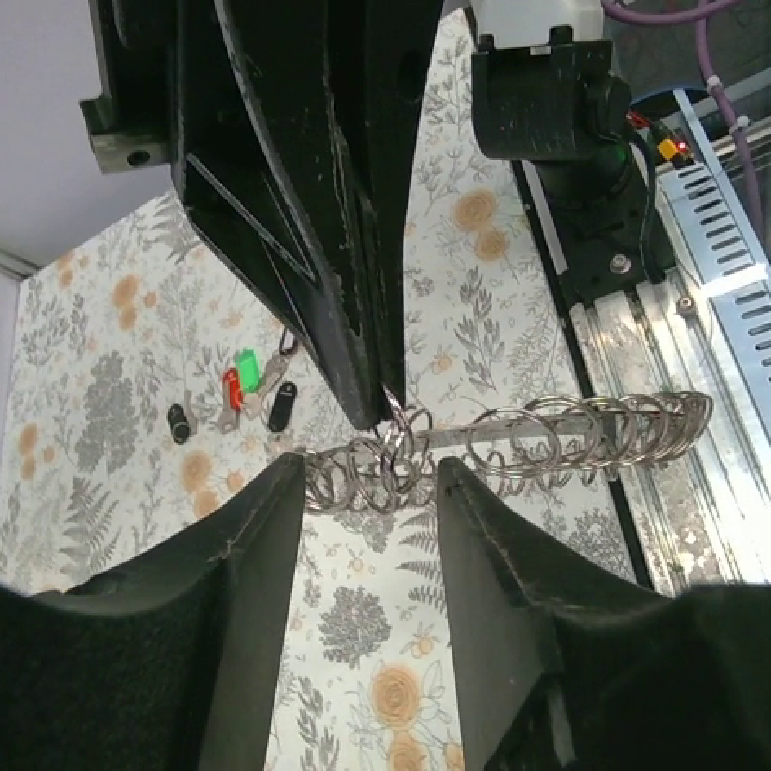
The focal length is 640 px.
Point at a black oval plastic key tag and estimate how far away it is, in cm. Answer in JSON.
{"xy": [287, 392], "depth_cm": 58.1}
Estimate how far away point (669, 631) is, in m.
0.039
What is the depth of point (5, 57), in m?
0.657
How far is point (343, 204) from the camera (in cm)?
13.2
